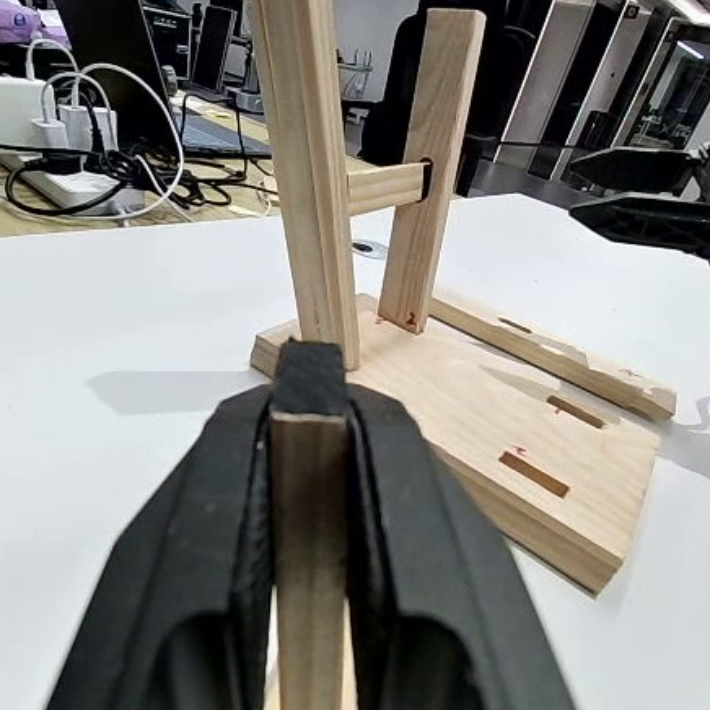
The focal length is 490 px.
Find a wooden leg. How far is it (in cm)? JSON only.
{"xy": [292, 13], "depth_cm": 19.9}
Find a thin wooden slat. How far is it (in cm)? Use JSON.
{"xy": [603, 378], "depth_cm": 37.8}
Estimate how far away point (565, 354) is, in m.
0.400
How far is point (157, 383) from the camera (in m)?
0.303
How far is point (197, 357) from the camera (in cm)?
33.5
